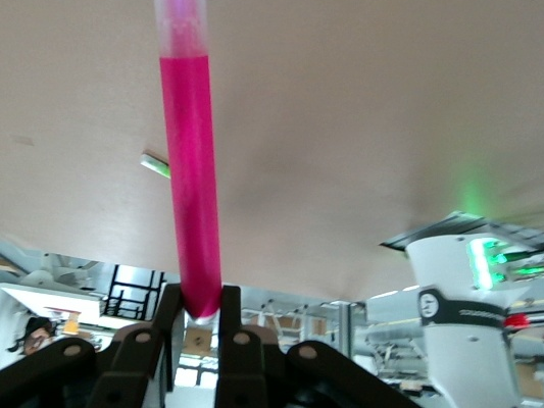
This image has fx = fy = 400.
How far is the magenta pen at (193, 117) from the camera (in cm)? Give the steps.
Real span ≈ 1.5 cm
Edge pixels: (165, 120), (212, 116)
Apparent span = √((212 - 165)² + (120 - 116)²) = 47 px
Distance from the camera = focal length · real span / apparent span = 400 · 1.5 / 47 = 12.8 cm
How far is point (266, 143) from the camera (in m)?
0.49
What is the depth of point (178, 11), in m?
0.11
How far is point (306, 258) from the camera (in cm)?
89.3
